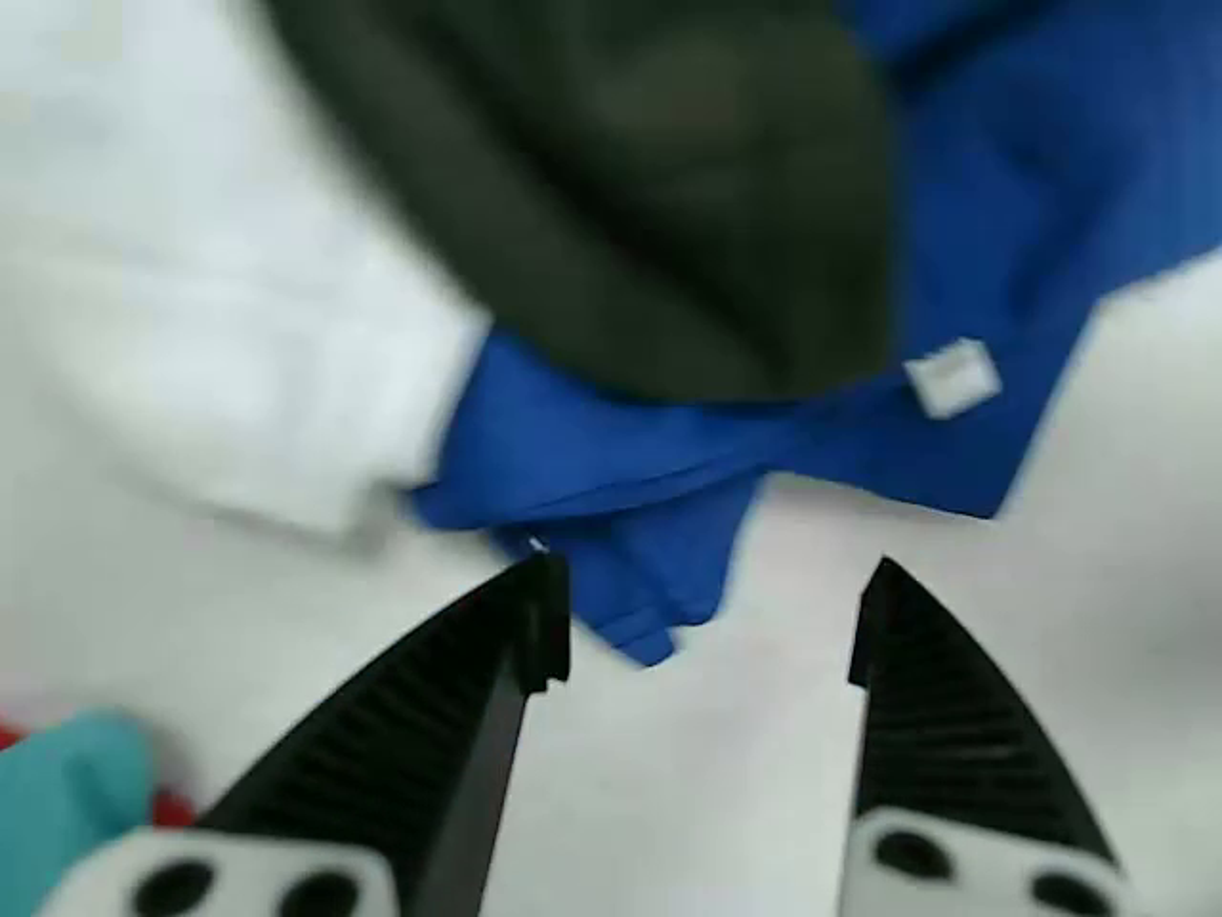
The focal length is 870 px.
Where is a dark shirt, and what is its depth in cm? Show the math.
Position in the image: (650, 191)
Edges: (392, 200), (892, 200)
Apparent size = 892 - 392 = 500 px
True size ≈ 9.9 cm
Depth = focal length * true size / apparent size = 870 * 9.9 / 500 = 17.2 cm
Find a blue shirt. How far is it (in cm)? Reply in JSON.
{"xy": [764, 461], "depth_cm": 19.4}
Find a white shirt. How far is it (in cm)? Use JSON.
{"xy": [231, 344], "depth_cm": 18.9}
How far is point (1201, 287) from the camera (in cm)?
17.5
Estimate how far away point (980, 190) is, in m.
0.171
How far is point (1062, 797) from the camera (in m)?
0.083
